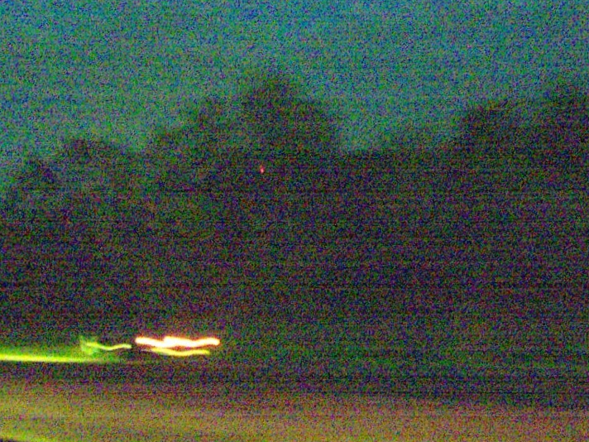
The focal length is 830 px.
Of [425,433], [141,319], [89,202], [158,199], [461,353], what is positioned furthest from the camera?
[89,202]

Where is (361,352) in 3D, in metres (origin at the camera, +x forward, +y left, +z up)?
(35.74, -2.97, -5.58)

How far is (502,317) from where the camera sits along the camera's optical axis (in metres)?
33.2

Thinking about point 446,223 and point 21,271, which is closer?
point 446,223

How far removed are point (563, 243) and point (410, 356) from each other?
24.6 feet

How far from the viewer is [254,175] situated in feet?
179

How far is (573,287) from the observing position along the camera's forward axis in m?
29.8

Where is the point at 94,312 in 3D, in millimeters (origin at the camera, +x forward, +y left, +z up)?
(53421, 12765, -5753)

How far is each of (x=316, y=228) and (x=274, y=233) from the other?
4564 mm

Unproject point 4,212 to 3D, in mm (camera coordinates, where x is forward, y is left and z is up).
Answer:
(78757, 26835, 650)

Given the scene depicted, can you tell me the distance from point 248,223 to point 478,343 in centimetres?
2306

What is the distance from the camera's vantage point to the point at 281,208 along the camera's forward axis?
47031mm

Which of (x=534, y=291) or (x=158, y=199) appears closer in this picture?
(x=534, y=291)

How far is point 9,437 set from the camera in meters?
11.3

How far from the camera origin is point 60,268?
190 ft

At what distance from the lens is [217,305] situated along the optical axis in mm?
46493

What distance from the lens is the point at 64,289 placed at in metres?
55.7

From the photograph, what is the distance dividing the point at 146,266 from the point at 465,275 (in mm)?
21919

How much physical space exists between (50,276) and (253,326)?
2092 centimetres

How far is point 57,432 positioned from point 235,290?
111ft

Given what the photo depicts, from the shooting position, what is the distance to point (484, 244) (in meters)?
35.0

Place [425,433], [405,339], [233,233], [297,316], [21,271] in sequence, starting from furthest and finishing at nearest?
[21,271] > [233,233] > [297,316] > [405,339] > [425,433]
